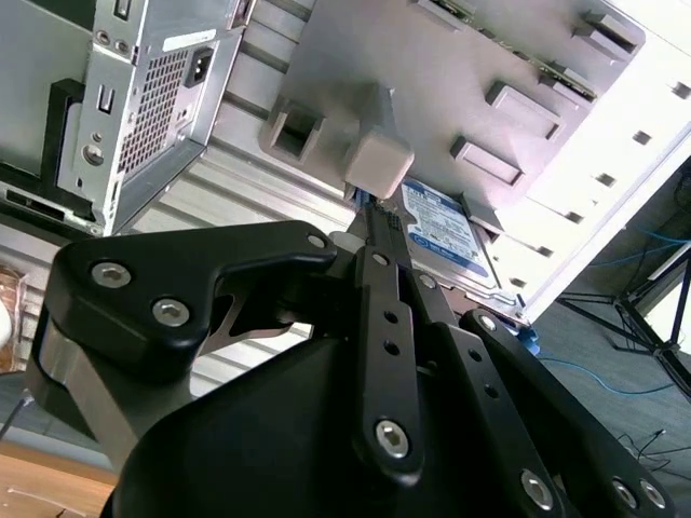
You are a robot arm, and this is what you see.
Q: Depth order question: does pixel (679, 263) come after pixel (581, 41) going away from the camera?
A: yep
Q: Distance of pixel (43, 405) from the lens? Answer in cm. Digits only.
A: 8.6
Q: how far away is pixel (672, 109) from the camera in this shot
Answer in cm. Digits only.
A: 32.5
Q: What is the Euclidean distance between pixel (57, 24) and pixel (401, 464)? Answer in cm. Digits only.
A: 20.5
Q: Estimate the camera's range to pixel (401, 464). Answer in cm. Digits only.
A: 6.0
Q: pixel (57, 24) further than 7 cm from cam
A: yep
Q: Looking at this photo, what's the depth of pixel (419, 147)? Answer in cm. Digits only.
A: 34.0
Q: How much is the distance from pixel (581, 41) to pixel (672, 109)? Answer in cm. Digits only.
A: 9.8
